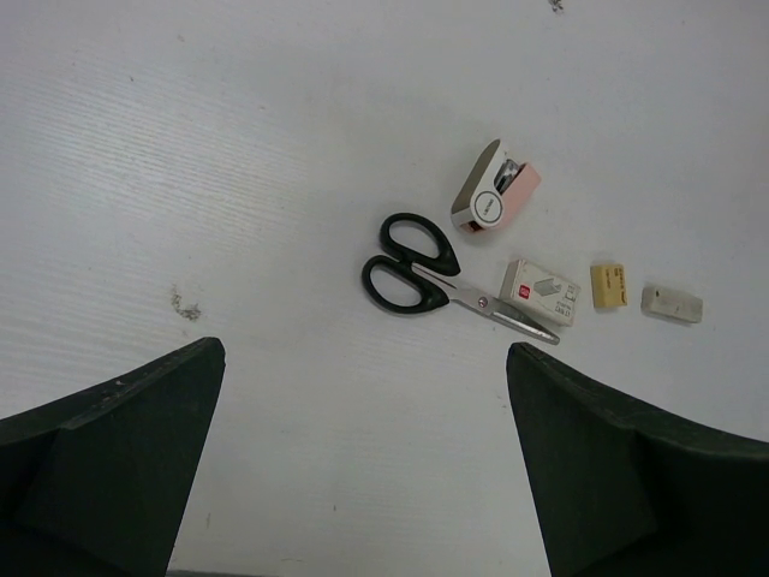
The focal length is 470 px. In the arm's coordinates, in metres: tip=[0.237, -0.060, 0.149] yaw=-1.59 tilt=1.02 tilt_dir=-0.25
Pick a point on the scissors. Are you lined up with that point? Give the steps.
Scissors: at (430, 275)
Spot straight below the gripper: (288, 345)
Error right in the picture: about 0.090 m
Error up in the picture: about 0.046 m
Picture right, in the arm's axes = (cos(yaw), sin(yaw)) = (cos(-1.59), sin(-1.59)) = (-0.019, -1.000)
Picture up, in the arm's axes = (-sin(yaw), cos(yaw)) = (1.000, -0.019)
Move = error right * picture right + error up * picture up = 0.090 * (-0.019, -1.000) + 0.046 * (1.000, -0.019) = (0.044, -0.091) m
Goal = tip + move = (0.237, -0.060) + (0.044, -0.091) = (0.281, -0.151) m
Length of the move = sqrt(0.044^2 + (-0.091)^2) = 0.101 m
Lined up (within 0.02 m)? 0.101 >= 0.02, so no
